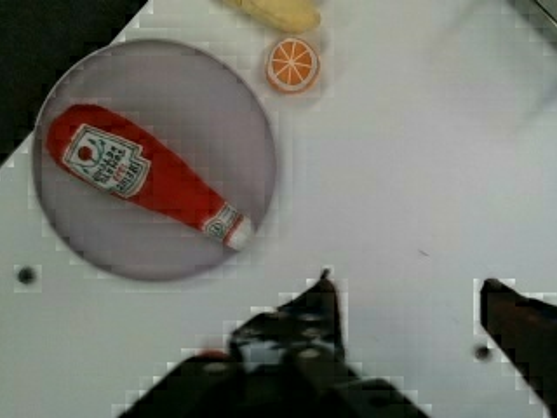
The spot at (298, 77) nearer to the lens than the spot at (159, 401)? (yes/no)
no
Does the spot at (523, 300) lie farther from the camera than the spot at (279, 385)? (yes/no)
yes
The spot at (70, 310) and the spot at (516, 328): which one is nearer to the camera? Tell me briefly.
Closer: the spot at (516, 328)
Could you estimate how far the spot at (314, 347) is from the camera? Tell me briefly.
Roughly 11.2 centimetres.
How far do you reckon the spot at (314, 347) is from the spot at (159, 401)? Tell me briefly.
About 3.4 centimetres.
